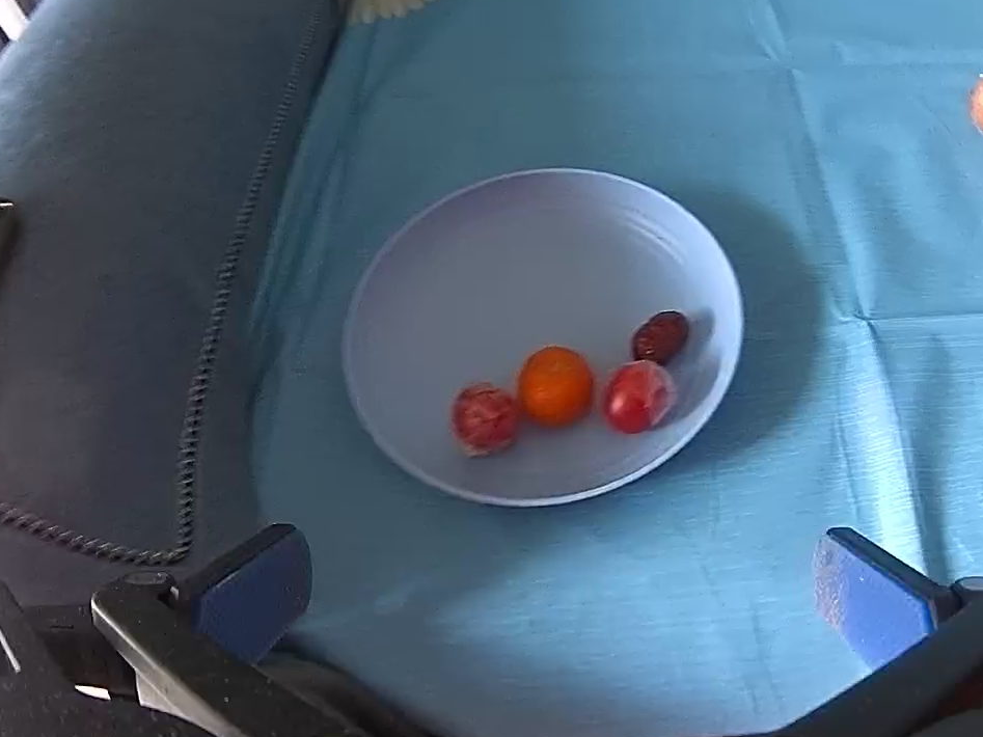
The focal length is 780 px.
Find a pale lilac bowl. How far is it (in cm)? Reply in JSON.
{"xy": [404, 319], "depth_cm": 39.6}
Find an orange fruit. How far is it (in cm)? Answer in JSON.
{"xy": [554, 386], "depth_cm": 35.2}
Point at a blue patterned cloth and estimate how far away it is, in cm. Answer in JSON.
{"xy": [902, 381], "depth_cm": 35.8}
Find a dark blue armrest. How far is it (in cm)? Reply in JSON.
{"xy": [155, 194], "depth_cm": 34.8}
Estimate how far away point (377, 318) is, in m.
0.391
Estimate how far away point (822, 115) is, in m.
0.467
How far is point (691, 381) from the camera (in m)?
0.366
